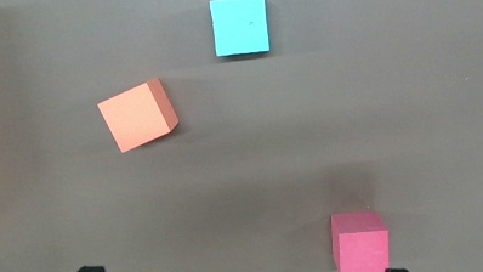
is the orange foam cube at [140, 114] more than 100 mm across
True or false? False
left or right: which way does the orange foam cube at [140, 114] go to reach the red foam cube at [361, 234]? right
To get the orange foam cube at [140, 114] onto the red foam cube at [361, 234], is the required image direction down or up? down
